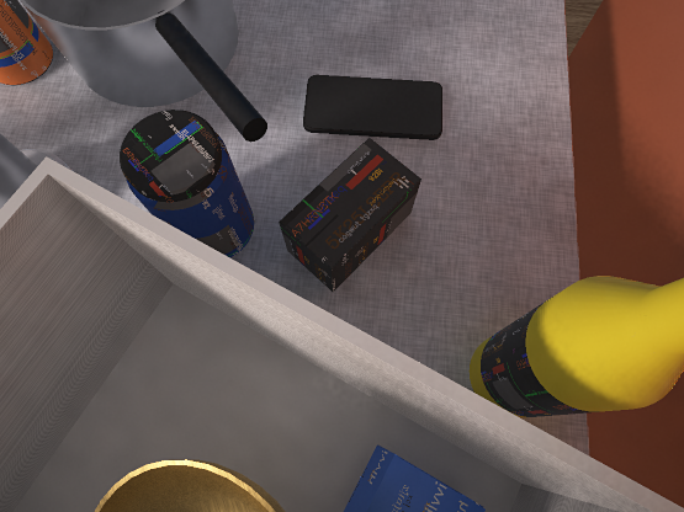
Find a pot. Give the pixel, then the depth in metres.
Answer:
[141,46], 0.471 metres

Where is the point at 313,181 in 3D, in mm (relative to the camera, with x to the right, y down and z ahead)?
(-30, -79, 523)

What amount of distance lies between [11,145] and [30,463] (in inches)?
10.62

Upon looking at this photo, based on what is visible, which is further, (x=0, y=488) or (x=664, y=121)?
(x=664, y=121)

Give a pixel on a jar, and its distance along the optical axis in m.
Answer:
(187,179), 0.360 m

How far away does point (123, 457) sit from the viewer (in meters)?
0.430

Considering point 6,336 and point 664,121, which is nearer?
point 6,336

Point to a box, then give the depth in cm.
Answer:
[350, 213], 42.9 cm

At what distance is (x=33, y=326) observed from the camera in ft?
1.079

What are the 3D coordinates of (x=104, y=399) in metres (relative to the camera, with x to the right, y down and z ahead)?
(-0.213, 0.129, 0.447)

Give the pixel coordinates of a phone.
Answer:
(374, 107)

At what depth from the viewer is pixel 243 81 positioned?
1.856 feet

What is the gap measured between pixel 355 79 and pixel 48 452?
470 mm

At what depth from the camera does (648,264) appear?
1.745 feet

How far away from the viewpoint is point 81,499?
41.9 centimetres

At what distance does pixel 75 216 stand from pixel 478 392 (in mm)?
346

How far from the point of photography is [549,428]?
1.443 feet

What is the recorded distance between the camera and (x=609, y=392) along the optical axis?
0.851 ft

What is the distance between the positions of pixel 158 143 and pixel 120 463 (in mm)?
275

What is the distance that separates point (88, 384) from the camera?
428 mm
